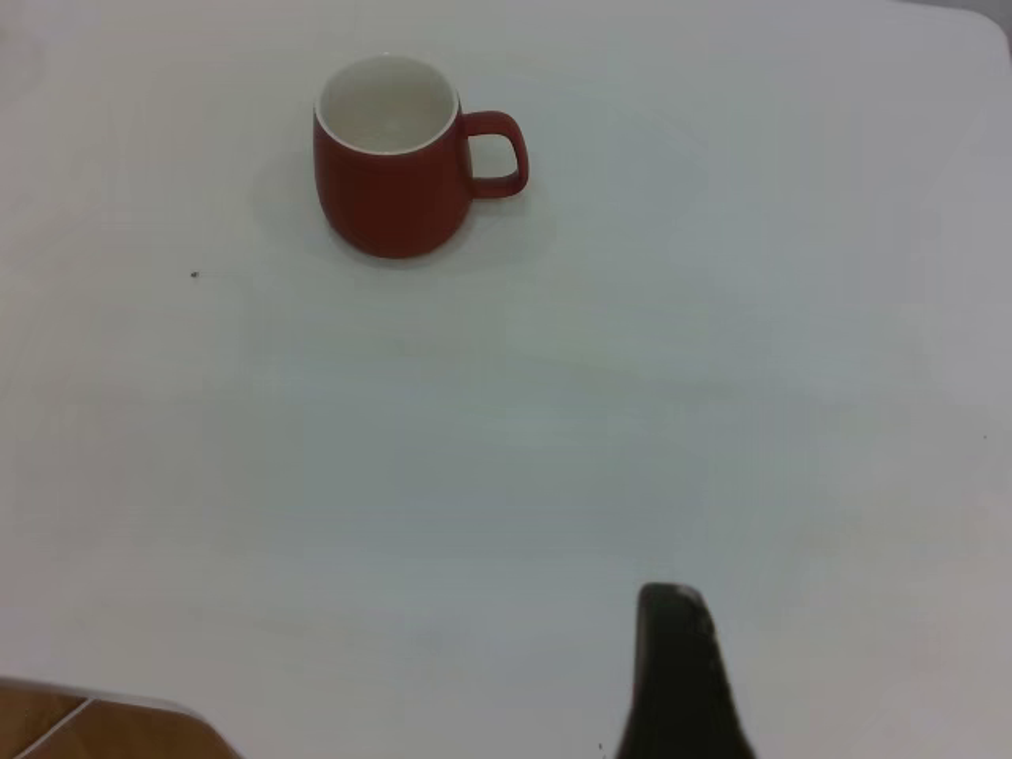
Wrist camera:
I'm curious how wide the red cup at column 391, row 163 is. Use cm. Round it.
10
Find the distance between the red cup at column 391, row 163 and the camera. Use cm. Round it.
50
